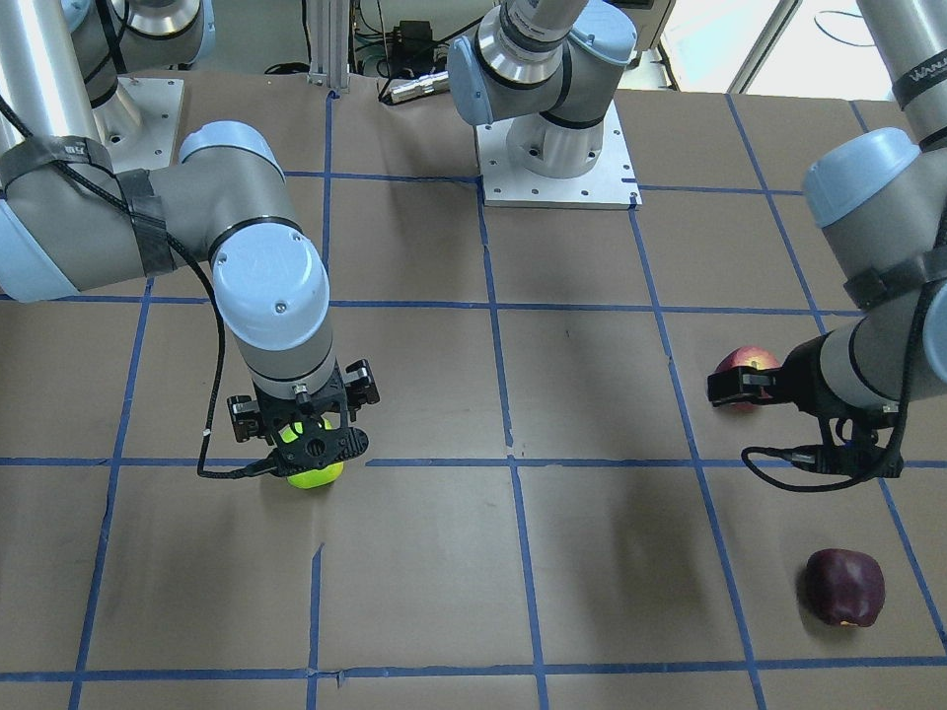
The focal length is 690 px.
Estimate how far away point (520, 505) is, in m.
0.835
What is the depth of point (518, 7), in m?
0.802
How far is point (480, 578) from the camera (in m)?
0.791
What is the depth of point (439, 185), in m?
1.089
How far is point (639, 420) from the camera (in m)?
0.903
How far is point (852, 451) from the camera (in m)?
0.576
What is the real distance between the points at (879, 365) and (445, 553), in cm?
46.9
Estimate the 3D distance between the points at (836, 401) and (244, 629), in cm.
61.4
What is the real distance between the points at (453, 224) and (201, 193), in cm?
61.1
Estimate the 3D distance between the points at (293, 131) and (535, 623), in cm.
83.2
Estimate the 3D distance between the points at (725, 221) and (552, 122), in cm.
32.3
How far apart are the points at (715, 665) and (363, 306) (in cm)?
60.8
